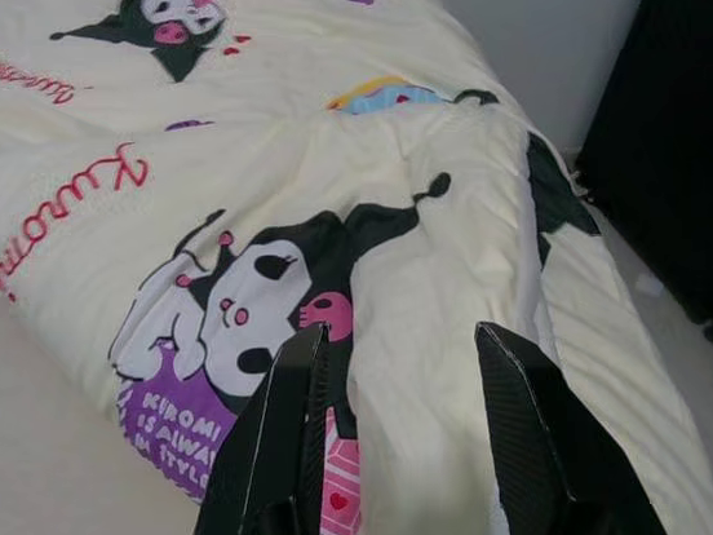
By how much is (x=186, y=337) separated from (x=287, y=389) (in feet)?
0.864

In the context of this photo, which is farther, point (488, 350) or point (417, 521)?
point (417, 521)

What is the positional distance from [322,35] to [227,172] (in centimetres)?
33.1

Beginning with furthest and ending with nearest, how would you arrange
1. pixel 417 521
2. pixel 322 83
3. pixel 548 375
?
pixel 322 83, pixel 417 521, pixel 548 375

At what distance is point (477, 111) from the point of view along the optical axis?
1.378ft

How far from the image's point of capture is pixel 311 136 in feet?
1.435

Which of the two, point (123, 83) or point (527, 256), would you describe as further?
point (123, 83)

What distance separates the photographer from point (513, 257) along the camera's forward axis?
0.321m

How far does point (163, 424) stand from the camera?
31.8 centimetres

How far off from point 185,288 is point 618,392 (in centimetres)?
30.1

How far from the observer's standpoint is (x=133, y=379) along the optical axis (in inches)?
12.92

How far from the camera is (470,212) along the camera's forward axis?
0.348m

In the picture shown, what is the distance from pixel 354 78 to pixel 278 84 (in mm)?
87

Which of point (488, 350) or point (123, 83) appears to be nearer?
point (488, 350)

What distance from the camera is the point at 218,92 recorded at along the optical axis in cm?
59.7

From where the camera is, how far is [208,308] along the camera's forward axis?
338 mm

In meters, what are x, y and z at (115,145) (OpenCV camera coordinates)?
(-0.197, -0.100, 0.432)

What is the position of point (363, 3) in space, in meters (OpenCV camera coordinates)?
(0.009, -0.349, 0.697)

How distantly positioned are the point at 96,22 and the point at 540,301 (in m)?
0.679

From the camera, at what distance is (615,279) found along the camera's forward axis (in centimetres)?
42.7

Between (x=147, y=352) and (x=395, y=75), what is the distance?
0.414m

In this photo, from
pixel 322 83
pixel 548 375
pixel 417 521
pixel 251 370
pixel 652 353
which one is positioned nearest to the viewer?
pixel 548 375

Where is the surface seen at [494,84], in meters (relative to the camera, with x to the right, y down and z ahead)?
(0.147, -0.195, 0.562)
